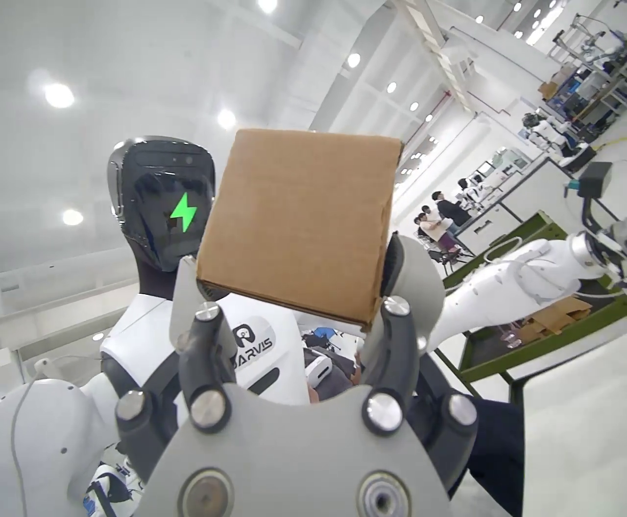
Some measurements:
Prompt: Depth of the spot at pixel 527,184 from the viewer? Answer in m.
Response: approx. 1.25 meters

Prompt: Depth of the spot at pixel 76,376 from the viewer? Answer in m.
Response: approx. 4.13 meters

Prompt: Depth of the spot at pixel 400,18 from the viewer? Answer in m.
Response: approx. 4.19 meters

